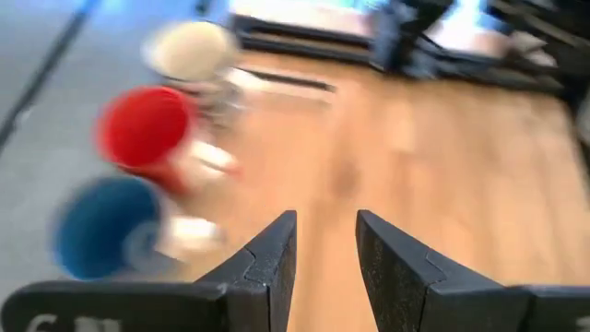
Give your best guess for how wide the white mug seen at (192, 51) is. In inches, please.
Around 3.9 in, I'd say.
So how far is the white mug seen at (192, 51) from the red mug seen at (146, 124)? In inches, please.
approx 3.4 in
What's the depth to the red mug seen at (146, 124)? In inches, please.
Roughly 11.4 in.
